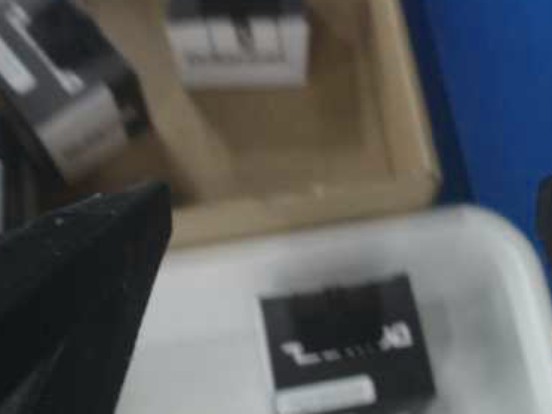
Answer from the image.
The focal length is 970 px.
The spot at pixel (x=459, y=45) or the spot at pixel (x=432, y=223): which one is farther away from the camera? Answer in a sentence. The farther one is the spot at pixel (x=459, y=45).
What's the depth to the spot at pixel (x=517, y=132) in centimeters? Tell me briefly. Around 43.1 cm.
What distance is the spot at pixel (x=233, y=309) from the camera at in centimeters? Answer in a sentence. It's about 39.3 cm away.
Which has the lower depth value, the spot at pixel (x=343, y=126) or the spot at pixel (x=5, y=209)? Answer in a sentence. The spot at pixel (x=5, y=209) is closer.
